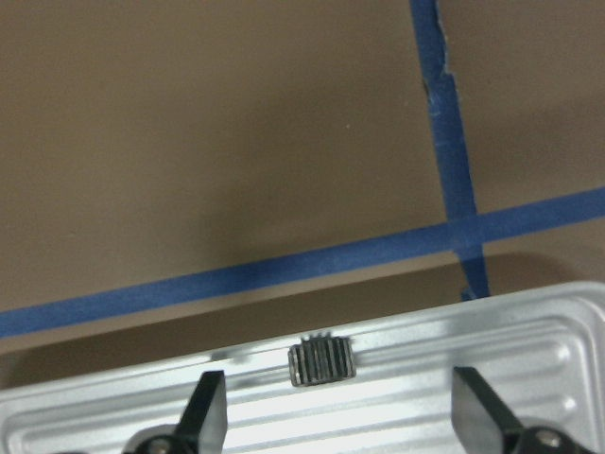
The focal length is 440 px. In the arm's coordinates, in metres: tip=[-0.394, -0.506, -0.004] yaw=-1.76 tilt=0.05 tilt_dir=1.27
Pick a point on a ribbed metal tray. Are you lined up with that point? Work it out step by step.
Ribbed metal tray: pixel (534, 340)
Going straight down, the gripper lands at: (336, 384)
Error right in the image ~ 0.068 m
Error up in the image ~ 0.017 m
Image right, in the arm's axes = (cos(yaw), sin(yaw)) = (cos(-1.76), sin(-1.76)) = (-0.188, -0.982)
Image up, in the arm's axes = (-sin(yaw), cos(yaw)) = (0.982, -0.188)
Move = error right * image right + error up * image up = 0.068 * (-0.188, -0.982) + 0.017 * (0.982, -0.188) = (0.004, -0.070) m
Target = tip + move = (-0.394, -0.506) + (0.004, -0.070) = (-0.390, -0.576) m
Distance to move = sqrt(0.004**2 + (-0.070)**2) = 0.070 m
Lined up (within 0.02 m)? 0.070 >= 0.02, so no
